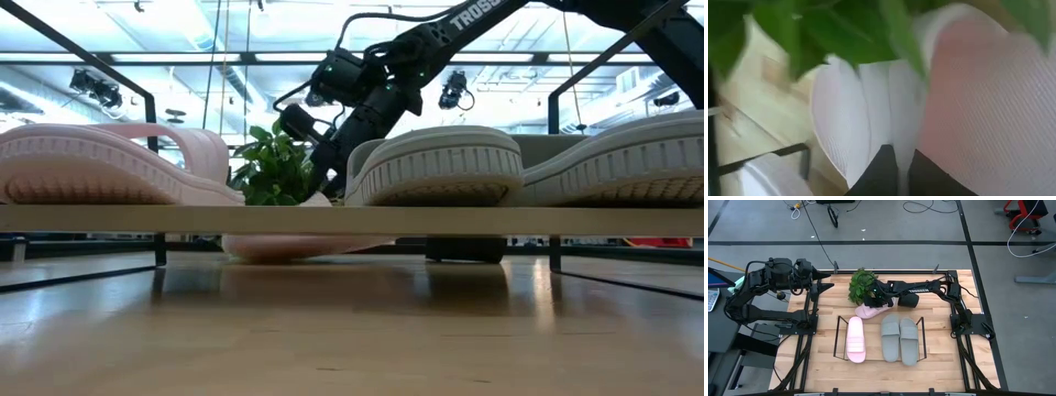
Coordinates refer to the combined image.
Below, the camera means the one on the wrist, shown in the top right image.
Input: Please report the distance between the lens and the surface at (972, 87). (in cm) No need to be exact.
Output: About 14 centimeters
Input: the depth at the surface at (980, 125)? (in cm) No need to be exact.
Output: About 14 centimeters
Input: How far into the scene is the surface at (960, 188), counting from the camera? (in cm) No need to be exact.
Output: About 7 centimeters
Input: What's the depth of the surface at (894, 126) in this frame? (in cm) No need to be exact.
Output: About 11 centimeters
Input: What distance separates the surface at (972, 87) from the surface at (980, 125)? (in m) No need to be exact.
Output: About 0.02 meters
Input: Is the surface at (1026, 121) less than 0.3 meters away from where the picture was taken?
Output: Yes
